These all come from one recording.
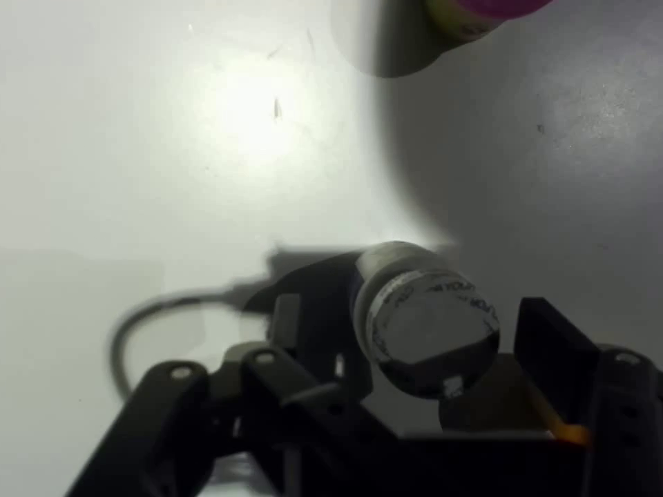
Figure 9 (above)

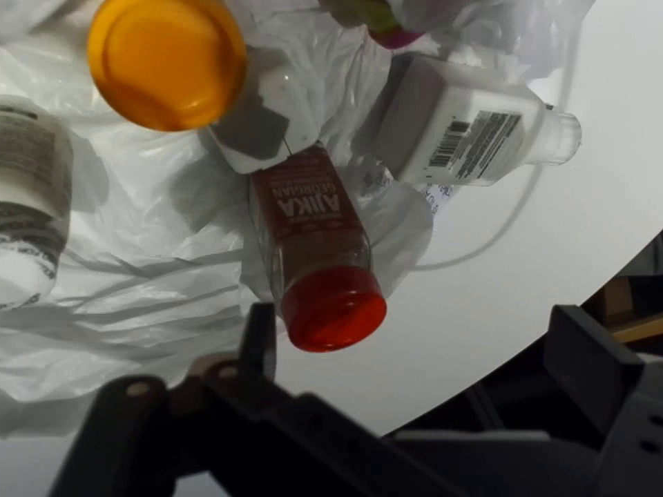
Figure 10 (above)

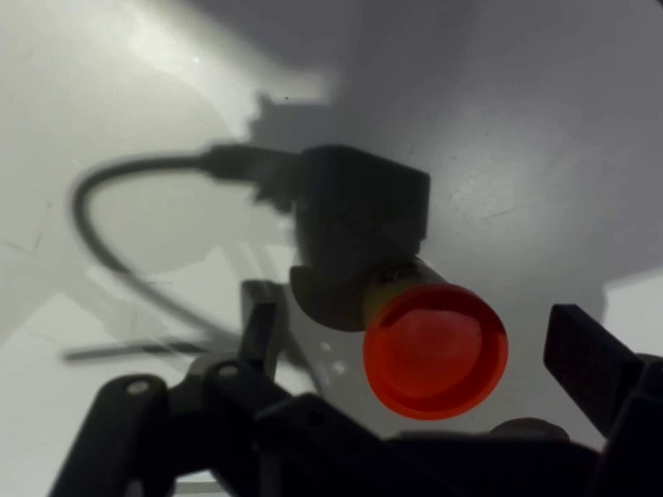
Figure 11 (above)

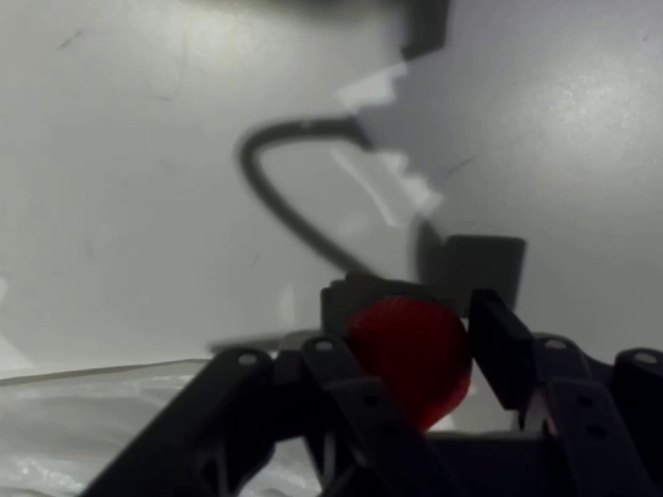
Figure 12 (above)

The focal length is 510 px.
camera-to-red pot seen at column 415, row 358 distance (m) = 0.153
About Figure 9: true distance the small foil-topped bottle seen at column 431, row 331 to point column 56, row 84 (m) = 0.198
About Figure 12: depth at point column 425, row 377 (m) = 0.153
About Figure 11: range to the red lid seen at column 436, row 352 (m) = 0.181
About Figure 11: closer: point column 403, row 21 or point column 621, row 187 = point column 403, row 21
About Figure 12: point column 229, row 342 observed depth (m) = 0.203
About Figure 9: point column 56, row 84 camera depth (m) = 0.228
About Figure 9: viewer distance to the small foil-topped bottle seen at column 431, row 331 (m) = 0.154
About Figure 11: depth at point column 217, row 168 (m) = 0.203
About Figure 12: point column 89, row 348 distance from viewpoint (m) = 0.210
